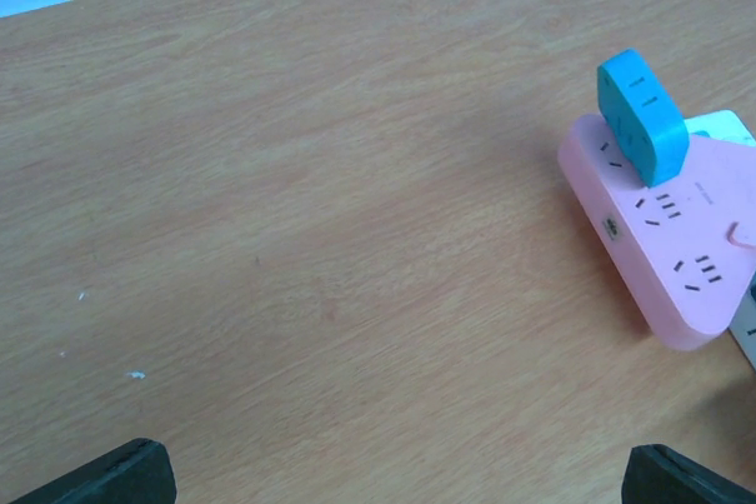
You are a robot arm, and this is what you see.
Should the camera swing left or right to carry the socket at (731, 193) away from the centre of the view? left
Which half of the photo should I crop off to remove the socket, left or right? right
